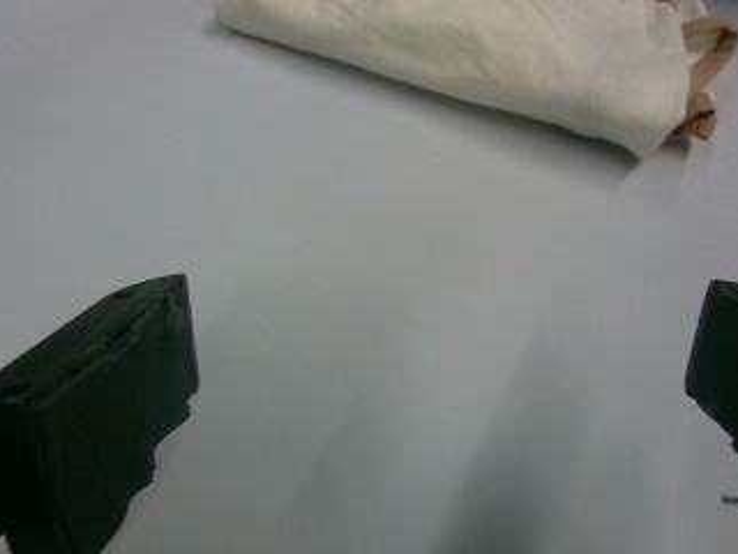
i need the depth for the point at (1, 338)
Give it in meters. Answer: 0.151
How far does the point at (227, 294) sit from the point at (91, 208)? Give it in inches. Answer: 2.5
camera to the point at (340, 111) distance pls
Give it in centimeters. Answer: 21.4
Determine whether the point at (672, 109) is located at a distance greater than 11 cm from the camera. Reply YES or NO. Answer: YES
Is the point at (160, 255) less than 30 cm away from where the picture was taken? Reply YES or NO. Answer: YES
